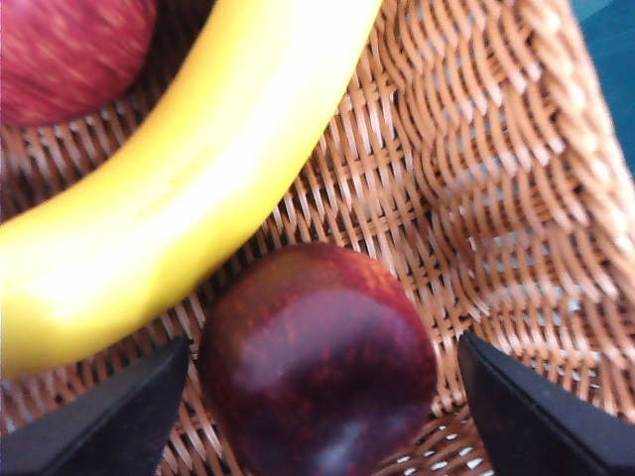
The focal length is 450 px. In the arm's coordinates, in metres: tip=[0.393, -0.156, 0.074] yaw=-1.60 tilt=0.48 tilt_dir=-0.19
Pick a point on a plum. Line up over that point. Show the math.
Plum: at (317, 358)
Where the gripper would land: (328, 346)
Offset right in the image ≈ -0.005 m
Offset up in the image ≈ 0.001 m
Image right, in the arm's axes = (cos(yaw), sin(yaw)) = (cos(-1.60), sin(-1.60)) = (-0.029, -1.000)
Image up, in the arm's axes = (-sin(yaw), cos(yaw)) = (1.000, -0.029)
Move = offset right × image right + offset up × image up = -0.005 × (-0.029, -1.000) + 0.001 × (1.000, -0.029) = (0.001, 0.005) m
Goal = tip + move = (0.393, -0.156) + (0.001, 0.005) = (0.394, -0.151) m
Length of the move = √(0.001² + 0.005²) = 0.005 m
Lined up already (within 0.02 m)? 0.005 < 0.02, so yes
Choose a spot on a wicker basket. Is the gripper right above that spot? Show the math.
Wicker basket: at (476, 198)
Where the gripper would land: (328, 346)
Offset right in the image ≈ 0.049 m
Offset up in the image ≈ 0.043 m
Image right, in the arm's axes = (cos(yaw), sin(yaw)) = (cos(-1.60), sin(-1.60)) = (-0.029, -1.000)
Image up, in the arm's axes = (-sin(yaw), cos(yaw)) = (1.000, -0.029)
Move = offset right × image right + offset up × image up = 0.049 × (-0.029, -1.000) + 0.043 × (1.000, -0.029) = (0.042, -0.050) m
Goal = tip + move = (0.393, -0.156) + (0.042, -0.050) = (0.435, -0.206) m
Length of the move = √(0.042² + (-0.050)²) = 0.065 m
Lined up (within 0.02 m)? 0.065 ≥ 0.02, so no
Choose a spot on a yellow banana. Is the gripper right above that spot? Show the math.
Yellow banana: at (199, 178)
Where the gripper would land: (328, 346)
Offset right in the image ≈ -0.033 m
Offset up in the image ≈ 0.043 m
Image right, in the arm's axes = (cos(yaw), sin(yaw)) = (cos(-1.60), sin(-1.60)) = (-0.029, -1.000)
Image up, in the arm's axes = (-sin(yaw), cos(yaw)) = (1.000, -0.029)
Move = offset right × image right + offset up × image up = -0.033 × (-0.029, -1.000) + 0.043 × (1.000, -0.029) = (0.044, 0.032) m
Goal = tip + move = (0.393, -0.156) + (0.044, 0.032) = (0.437, -0.124) m
Length of the move = √(0.044² + 0.032²) = 0.054 m
Lined up (within 0.02 m)? 0.054 ≥ 0.02, so no
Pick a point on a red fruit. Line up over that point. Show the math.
Red fruit: at (69, 51)
Where the gripper would land: (328, 346)
Offset right in the image ≈ -0.061 m
Offset up in the image ≈ 0.071 m
Image right, in the arm's axes = (cos(yaw), sin(yaw)) = (cos(-1.60), sin(-1.60)) = (-0.029, -1.000)
Image up, in the arm's axes = (-sin(yaw), cos(yaw)) = (1.000, -0.029)
Move = offset right × image right + offset up × image up = -0.061 × (-0.029, -1.000) + 0.071 × (1.000, -0.029) = (0.073, 0.059) m
Goal = tip + move = (0.393, -0.156) + (0.073, 0.059) = (0.466, -0.097) m
Length of the move = √(0.073² + 0.059²) = 0.094 m
Lined up already (within 0.02 m)? 0.094 ≥ 0.02, so no
